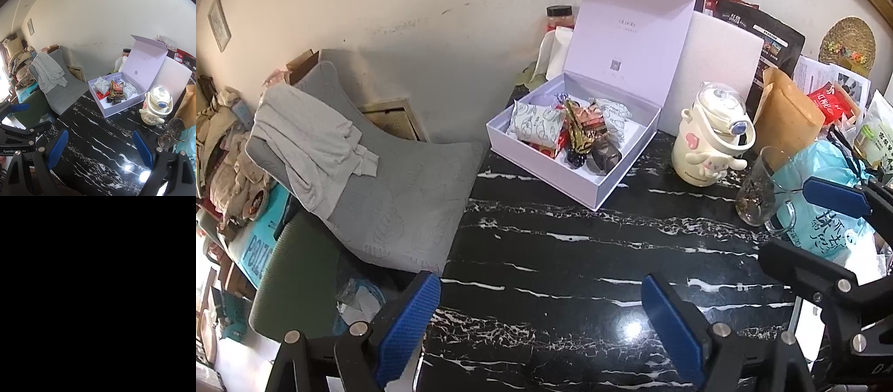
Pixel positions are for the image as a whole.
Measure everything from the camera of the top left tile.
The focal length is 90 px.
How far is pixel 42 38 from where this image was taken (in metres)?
1.20

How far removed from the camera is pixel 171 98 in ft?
0.81

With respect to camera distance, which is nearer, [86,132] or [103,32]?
[86,132]

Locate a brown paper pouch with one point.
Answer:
[193, 105]

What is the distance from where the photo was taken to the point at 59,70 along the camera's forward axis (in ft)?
3.22

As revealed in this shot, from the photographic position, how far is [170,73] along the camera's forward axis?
0.30m

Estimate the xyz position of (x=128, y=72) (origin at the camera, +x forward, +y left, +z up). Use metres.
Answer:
(0.516, -0.180, 0.151)

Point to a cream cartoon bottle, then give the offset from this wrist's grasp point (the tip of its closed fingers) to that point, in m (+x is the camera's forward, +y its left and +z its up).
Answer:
[155,105], offset (0.142, -0.187, 0.021)

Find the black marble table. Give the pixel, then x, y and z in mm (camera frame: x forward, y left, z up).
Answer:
(100,135), at (350, -11, -150)

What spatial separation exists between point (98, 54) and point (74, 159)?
0.82 metres

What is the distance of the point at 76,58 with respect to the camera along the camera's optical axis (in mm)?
1018

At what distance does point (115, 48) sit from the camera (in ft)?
2.14

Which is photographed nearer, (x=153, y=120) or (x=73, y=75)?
(x=153, y=120)

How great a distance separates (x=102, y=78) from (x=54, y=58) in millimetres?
759

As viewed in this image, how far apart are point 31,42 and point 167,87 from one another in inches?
106.76

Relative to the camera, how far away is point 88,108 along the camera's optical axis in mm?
466

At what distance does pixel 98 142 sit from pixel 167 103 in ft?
0.94

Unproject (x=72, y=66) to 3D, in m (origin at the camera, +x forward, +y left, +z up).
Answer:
(1.157, 0.344, 0.419)

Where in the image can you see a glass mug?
[170, 131]

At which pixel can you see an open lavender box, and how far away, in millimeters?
[115, 108], 396 millimeters

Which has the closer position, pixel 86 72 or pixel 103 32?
pixel 103 32

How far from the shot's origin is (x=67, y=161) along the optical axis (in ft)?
0.93
